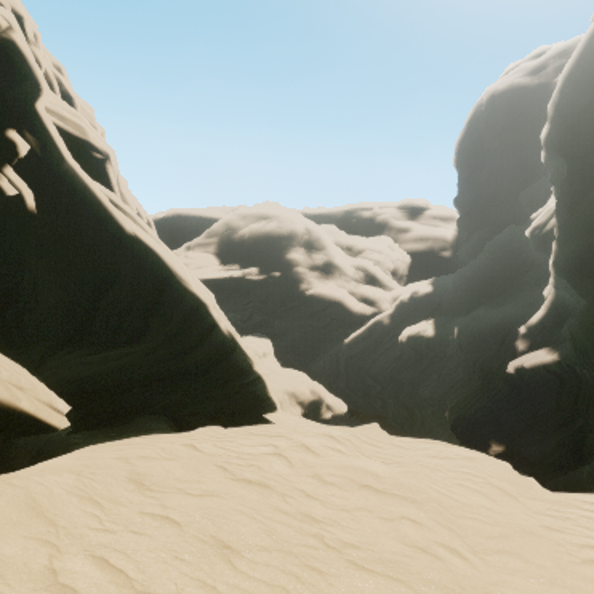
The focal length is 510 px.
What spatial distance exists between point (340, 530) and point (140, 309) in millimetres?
10801

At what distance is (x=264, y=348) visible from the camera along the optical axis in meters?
57.0

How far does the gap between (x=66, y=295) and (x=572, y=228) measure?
28.8 m

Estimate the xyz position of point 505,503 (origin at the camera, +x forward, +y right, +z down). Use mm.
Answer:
(7477, 2912, 2849)

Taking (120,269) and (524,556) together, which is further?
(120,269)

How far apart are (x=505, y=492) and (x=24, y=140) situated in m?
11.7

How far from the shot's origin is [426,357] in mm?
56599

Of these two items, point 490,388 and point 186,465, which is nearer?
point 186,465

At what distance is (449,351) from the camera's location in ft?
175

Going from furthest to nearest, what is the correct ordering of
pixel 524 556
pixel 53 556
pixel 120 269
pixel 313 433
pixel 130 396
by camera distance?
pixel 130 396 > pixel 120 269 > pixel 313 433 > pixel 524 556 > pixel 53 556

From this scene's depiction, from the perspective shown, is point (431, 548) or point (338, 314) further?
point (338, 314)

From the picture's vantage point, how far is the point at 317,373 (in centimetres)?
6926

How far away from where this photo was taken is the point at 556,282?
114 ft

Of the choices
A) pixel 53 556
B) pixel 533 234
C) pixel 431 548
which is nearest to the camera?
pixel 53 556

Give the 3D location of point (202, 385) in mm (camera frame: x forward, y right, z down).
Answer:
(17765, -3218, 2896)

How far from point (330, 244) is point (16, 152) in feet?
217

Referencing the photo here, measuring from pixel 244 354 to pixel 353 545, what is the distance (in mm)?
12548

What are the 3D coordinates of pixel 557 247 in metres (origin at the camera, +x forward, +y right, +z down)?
(32.30, 16.55, -3.28)

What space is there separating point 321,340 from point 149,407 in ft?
186

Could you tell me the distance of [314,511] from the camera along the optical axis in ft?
19.3

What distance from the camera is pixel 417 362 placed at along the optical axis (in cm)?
5735

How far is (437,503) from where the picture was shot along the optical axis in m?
6.89

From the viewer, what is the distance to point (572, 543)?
6663mm
